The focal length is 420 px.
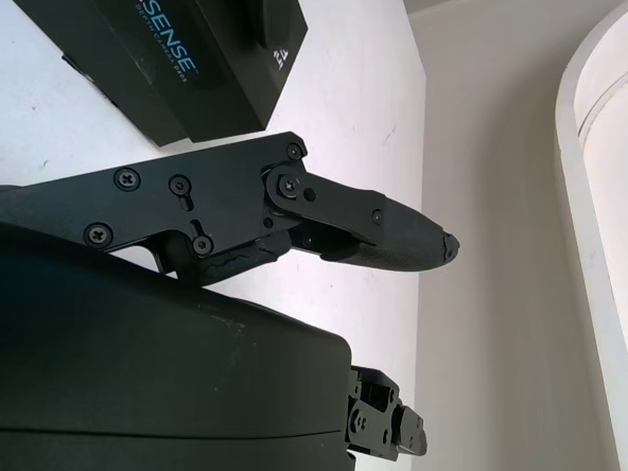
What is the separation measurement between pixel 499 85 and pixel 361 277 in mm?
529

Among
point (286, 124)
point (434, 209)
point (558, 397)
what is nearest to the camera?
point (286, 124)

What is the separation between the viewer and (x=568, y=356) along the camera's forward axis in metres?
0.52

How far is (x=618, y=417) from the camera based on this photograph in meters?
0.39

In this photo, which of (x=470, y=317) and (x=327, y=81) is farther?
(x=470, y=317)

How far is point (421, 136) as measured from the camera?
0.74 m

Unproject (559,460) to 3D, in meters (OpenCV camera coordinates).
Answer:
(0.282, 0.259, 0.470)

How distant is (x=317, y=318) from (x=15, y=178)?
237 millimetres

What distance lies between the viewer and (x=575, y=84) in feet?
1.87

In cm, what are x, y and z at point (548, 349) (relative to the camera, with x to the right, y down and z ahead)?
(30.3, 14.7, 52.9)

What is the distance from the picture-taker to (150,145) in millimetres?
206

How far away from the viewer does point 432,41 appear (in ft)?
2.83

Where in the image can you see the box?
(176,53)

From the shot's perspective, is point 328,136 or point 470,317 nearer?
point 328,136

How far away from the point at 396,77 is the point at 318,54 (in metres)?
0.27

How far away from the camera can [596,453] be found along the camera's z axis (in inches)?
17.91

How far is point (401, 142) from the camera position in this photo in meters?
0.62

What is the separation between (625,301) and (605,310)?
5.70 inches
